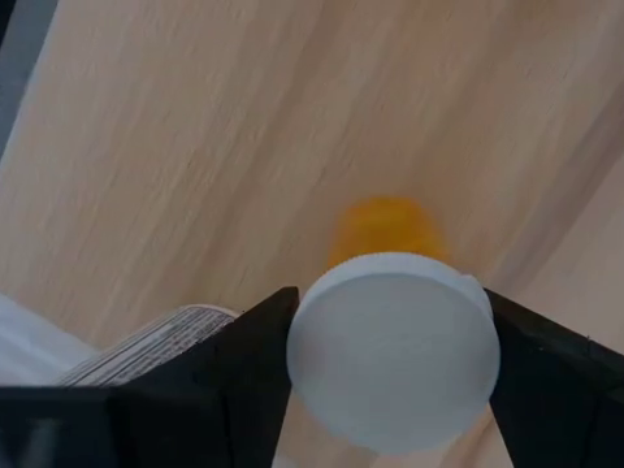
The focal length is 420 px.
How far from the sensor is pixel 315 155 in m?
0.152

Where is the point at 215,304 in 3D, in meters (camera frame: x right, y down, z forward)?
(-0.037, 0.028, 0.168)

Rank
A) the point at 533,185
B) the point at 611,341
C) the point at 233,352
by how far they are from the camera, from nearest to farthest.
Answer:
1. the point at 233,352
2. the point at 533,185
3. the point at 611,341

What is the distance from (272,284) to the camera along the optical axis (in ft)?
0.535

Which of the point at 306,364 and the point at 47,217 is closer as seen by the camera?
the point at 306,364

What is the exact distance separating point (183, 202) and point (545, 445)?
139 mm

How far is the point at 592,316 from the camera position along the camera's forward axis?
0.279m

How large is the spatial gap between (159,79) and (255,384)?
12.7cm

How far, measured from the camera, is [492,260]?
14.6 cm

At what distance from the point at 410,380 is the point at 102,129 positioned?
145 mm

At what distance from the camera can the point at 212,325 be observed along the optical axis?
168 millimetres

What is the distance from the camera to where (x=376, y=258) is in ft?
0.278

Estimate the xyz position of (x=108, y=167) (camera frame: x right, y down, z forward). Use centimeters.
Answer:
(-7.7, -2.5, 16.7)

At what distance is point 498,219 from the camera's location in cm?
14.3

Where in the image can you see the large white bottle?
(128, 354)

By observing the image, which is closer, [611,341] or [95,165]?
[95,165]

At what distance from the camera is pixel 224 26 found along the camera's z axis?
150mm

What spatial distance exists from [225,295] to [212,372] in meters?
0.105
